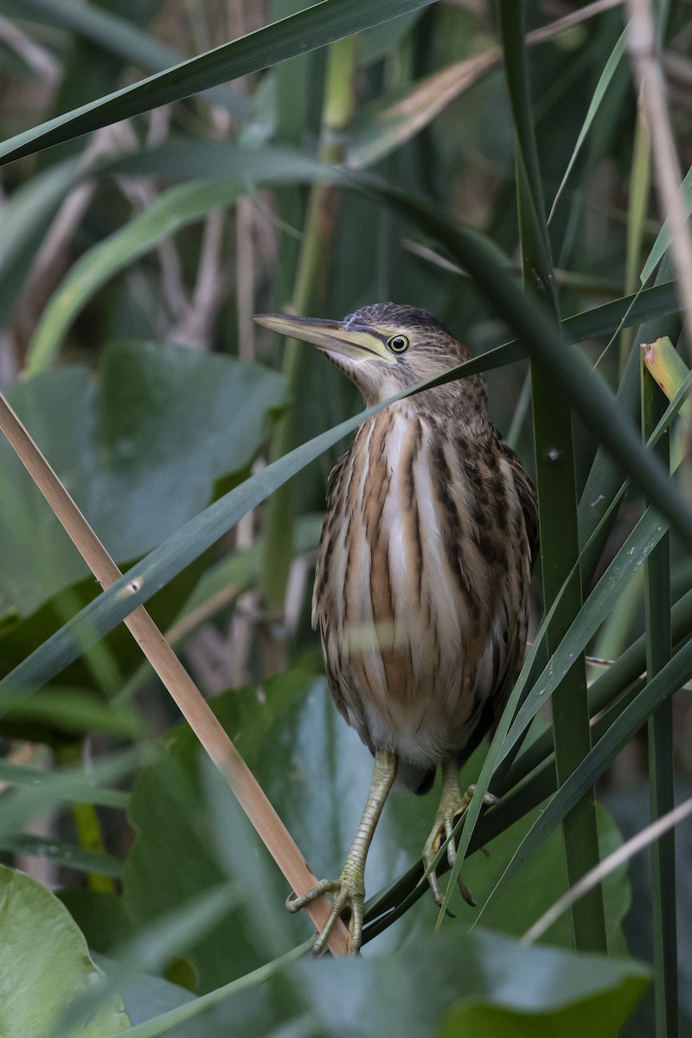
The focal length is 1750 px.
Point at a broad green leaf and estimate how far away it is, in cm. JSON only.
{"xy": [316, 821], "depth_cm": 81.5}
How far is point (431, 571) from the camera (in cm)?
75.2
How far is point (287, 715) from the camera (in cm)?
82.6
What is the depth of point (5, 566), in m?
0.916
